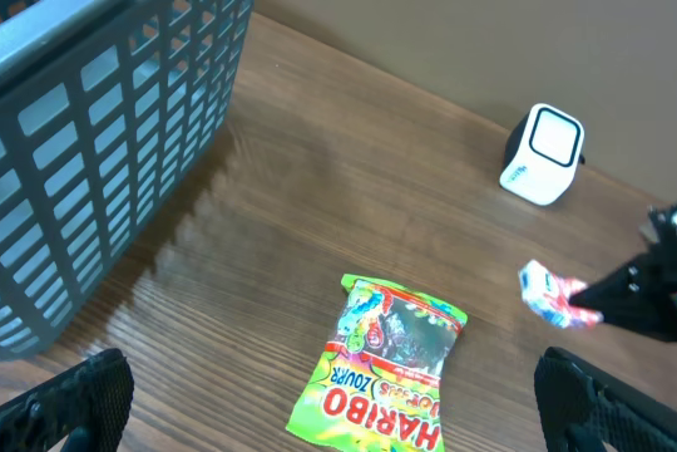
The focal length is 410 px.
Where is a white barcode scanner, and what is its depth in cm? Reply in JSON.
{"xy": [544, 142], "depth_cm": 57.9}
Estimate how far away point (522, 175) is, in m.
0.583
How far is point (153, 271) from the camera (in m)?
0.390
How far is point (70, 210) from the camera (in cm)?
23.6
